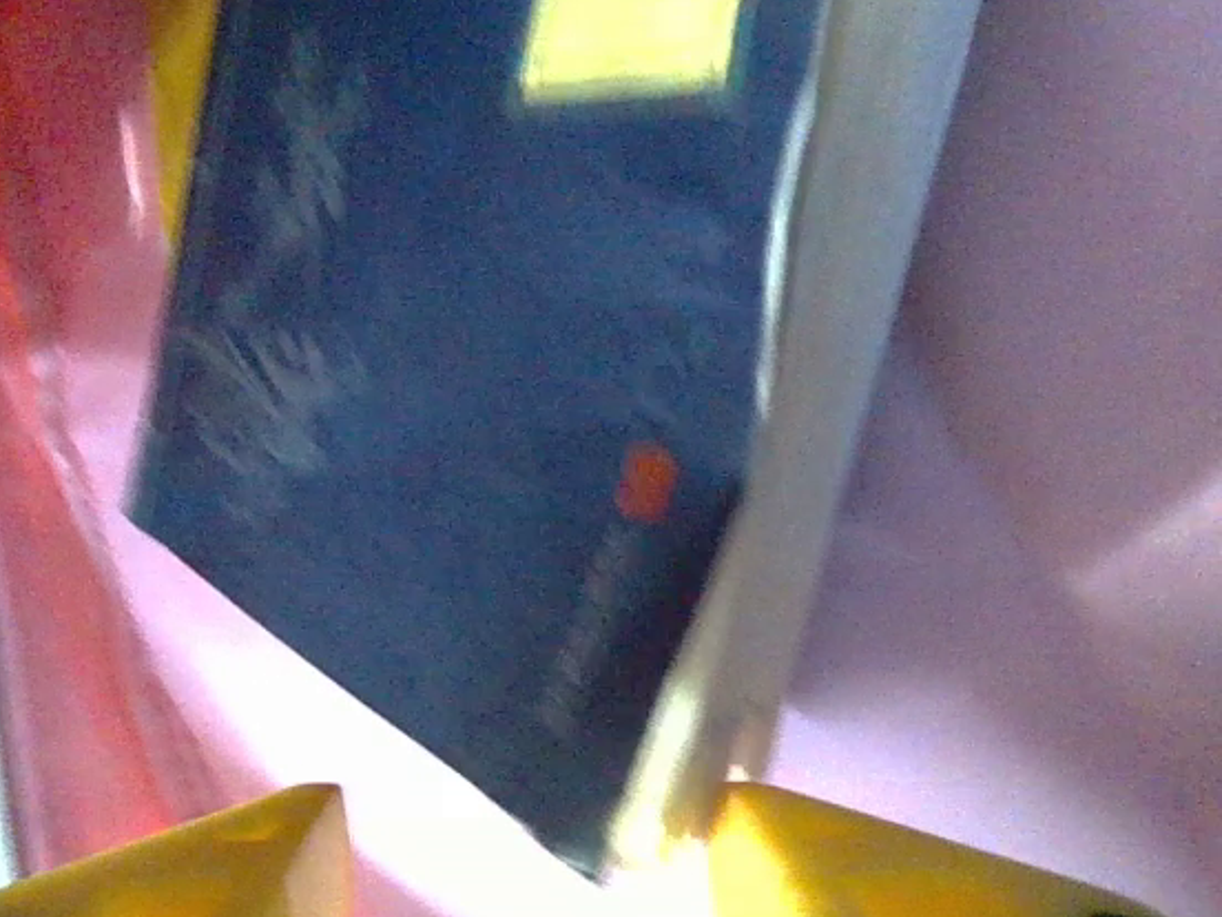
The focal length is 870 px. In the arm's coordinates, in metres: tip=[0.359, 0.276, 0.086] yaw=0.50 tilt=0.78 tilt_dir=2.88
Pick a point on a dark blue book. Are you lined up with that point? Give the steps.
Dark blue book: pixel (472, 366)
Spot straight below the gripper: (558, 815)
Offset right in the picture ≈ -0.013 m
Offset up in the picture ≈ 0.053 m
Picture right, in the arm's axes = (cos(yaw), sin(yaw)) = (cos(0.50), sin(0.50)) = (0.878, 0.479)
Picture up, in the arm's axes = (-sin(yaw), cos(yaw)) = (-0.479, 0.878)
Move = offset right * picture right + offset up * picture up = -0.013 * (0.878, 0.479) + 0.053 * (-0.479, 0.878) = (-0.037, 0.040) m
Target = tip + move = (0.359, 0.276) + (-0.037, 0.040) = (0.322, 0.316) m
Distance to move = sqrt((-0.037)^2 + 0.040^2) = 0.054 m
Lined up (within 0.02 m)? 0.054 >= 0.02, so no
